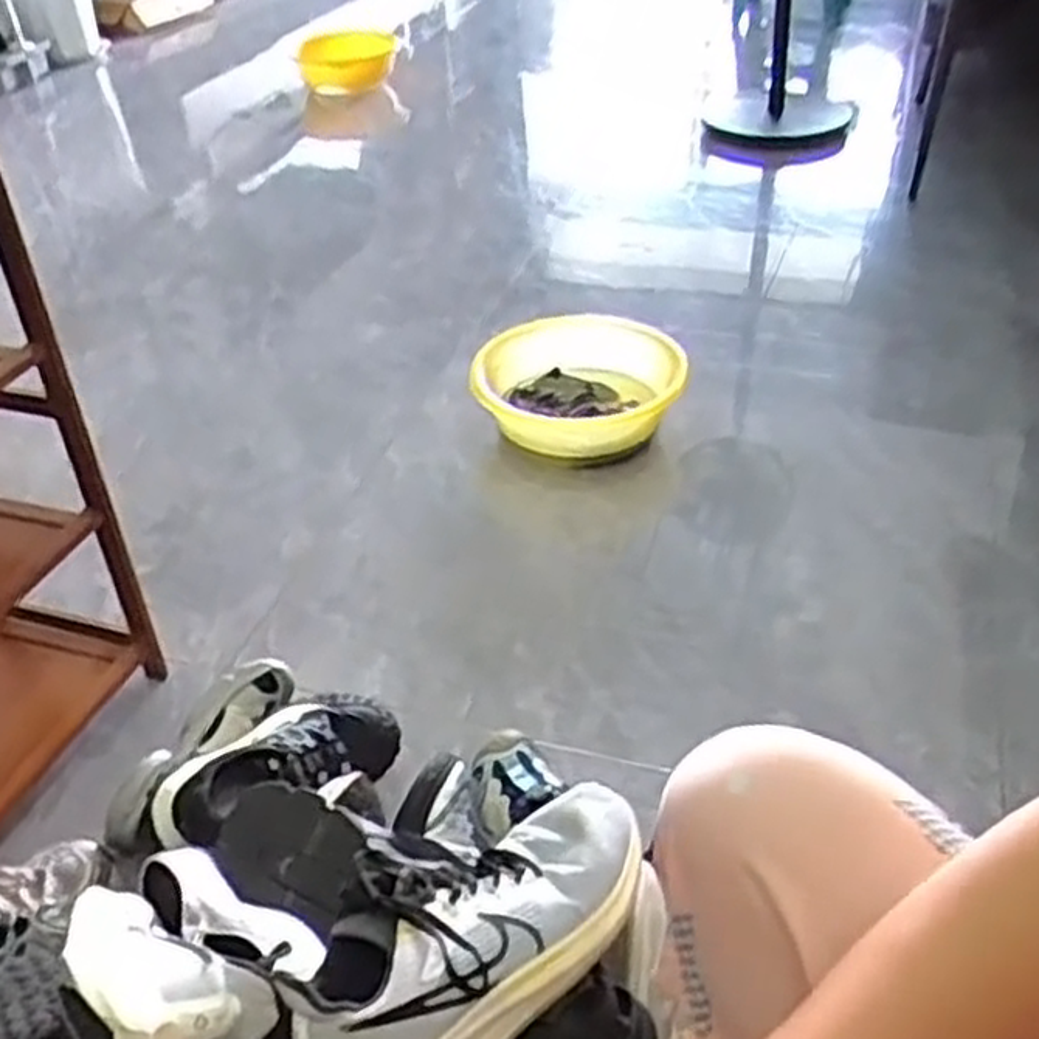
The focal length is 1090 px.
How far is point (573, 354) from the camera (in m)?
1.455
